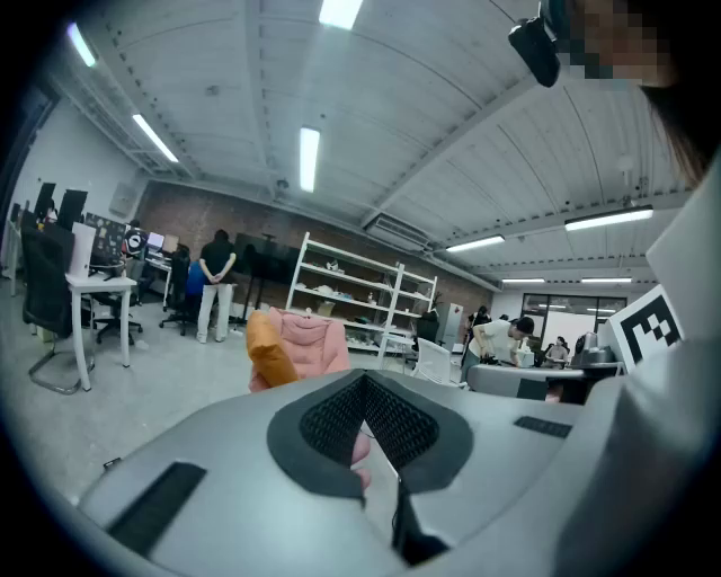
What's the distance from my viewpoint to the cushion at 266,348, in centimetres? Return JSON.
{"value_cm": 61.8}

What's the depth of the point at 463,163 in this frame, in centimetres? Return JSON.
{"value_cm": 158.1}

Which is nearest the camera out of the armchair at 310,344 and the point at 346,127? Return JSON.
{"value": "armchair at 310,344"}

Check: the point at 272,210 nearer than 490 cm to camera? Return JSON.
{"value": true}

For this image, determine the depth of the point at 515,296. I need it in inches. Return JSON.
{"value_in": 191.9}

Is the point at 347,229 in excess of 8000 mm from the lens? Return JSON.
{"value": false}

